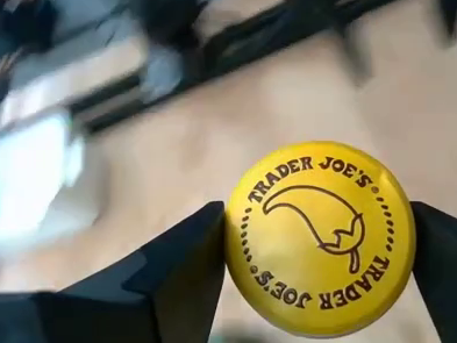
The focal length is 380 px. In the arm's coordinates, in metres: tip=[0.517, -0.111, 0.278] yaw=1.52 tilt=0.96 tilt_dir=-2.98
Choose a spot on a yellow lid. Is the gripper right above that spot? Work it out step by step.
Yellow lid: pixel (319, 237)
Where the gripper would land: (315, 224)
Offset right in the image ≈ 0.004 m
Offset up in the image ≈ -0.011 m
Image right, in the arm's axes = (cos(yaw), sin(yaw)) = (cos(1.52), sin(1.52)) = (0.051, 0.999)
Image up, in the arm's axes = (-sin(yaw), cos(yaw)) = (-0.999, 0.051)
Move = offset right × image right + offset up × image up = 0.004 × (0.051, 0.999) + (-0.011) × (-0.999, 0.051) = (0.011, 0.003) m
Goal = tip + move = (0.517, -0.111) + (0.011, 0.003) = (0.528, -0.108) m
Distance to move = √(0.011² + 0.003²) = 0.011 m
Lined up (within 0.02 m)? 0.011 < 0.02, so yes
